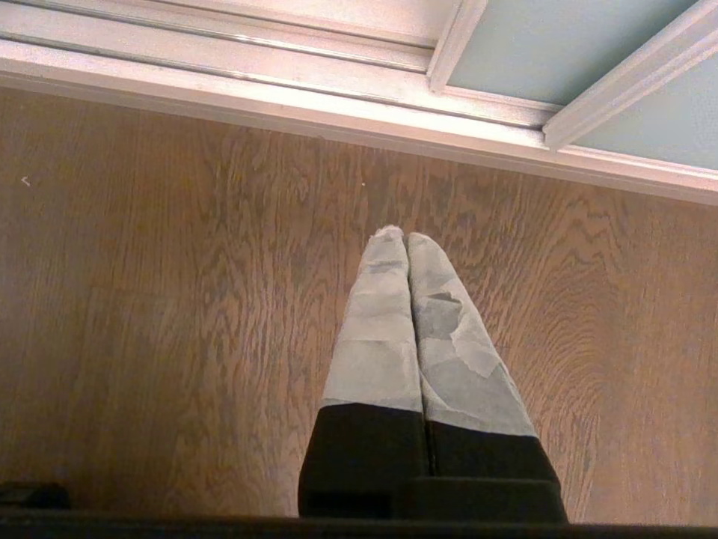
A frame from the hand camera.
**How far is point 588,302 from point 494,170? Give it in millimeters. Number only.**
201

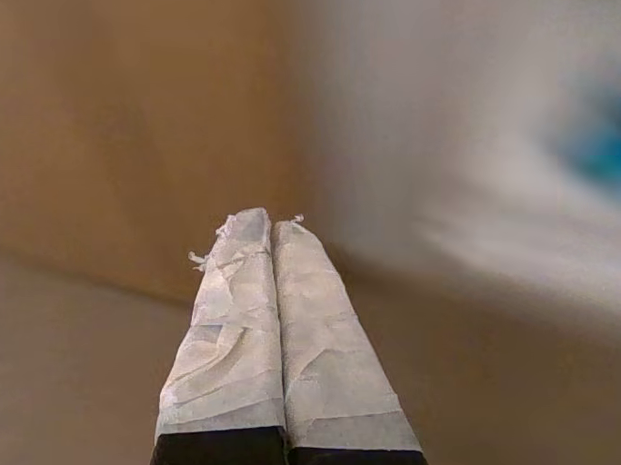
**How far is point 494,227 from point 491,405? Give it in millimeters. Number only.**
210

